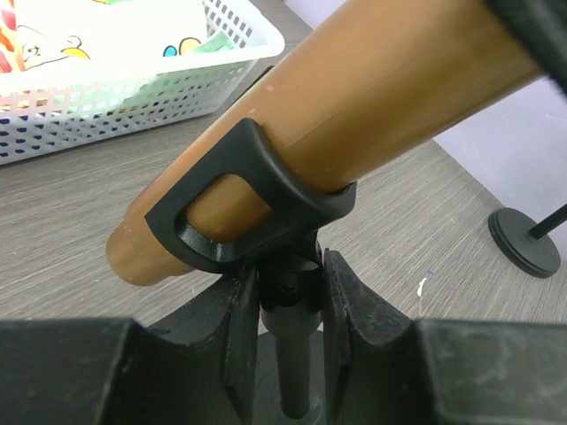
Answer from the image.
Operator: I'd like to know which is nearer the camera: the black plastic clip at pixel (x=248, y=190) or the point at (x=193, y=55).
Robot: black plastic clip at pixel (x=248, y=190)
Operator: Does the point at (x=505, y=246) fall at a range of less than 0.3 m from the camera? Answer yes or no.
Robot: No
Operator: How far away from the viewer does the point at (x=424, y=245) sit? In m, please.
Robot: 0.436
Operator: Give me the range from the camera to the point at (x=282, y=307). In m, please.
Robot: 0.130
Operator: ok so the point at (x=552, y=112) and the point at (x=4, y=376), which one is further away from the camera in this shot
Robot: point at (x=552, y=112)
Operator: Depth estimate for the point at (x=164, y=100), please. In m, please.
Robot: 0.334
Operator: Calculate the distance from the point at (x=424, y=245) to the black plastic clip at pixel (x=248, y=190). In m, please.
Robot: 0.383
